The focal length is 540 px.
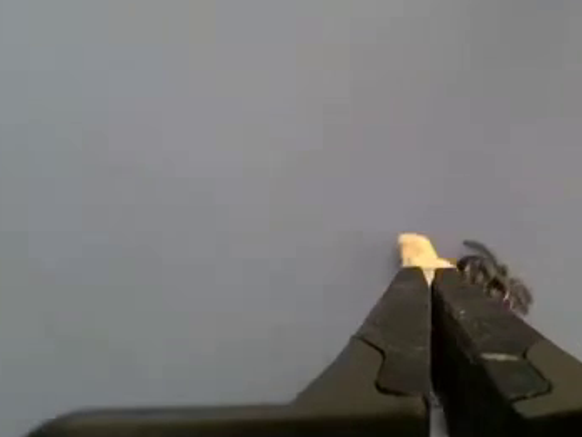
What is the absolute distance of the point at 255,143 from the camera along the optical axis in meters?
0.182

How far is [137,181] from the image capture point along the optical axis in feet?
0.557

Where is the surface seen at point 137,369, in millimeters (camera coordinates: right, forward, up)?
(-38, 146, -38)

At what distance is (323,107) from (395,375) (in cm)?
14.2

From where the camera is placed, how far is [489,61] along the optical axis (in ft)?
0.722

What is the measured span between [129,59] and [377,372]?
0.157m

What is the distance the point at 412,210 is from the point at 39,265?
11.0 cm

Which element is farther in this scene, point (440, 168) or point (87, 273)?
point (440, 168)

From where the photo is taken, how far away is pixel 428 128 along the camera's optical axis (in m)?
0.198

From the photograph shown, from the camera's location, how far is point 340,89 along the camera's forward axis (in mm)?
199

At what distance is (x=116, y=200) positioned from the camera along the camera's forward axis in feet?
0.545

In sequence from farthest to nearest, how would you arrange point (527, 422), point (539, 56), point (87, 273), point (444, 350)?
point (539, 56) > point (87, 273) > point (444, 350) > point (527, 422)

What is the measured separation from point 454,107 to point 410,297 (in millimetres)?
136

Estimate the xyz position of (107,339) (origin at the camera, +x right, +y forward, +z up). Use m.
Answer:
(-0.046, 0.148, -0.031)

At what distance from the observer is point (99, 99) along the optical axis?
0.594ft

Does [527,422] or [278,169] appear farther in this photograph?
[278,169]

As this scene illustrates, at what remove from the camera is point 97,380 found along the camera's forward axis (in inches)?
5.65

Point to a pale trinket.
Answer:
(418, 255)
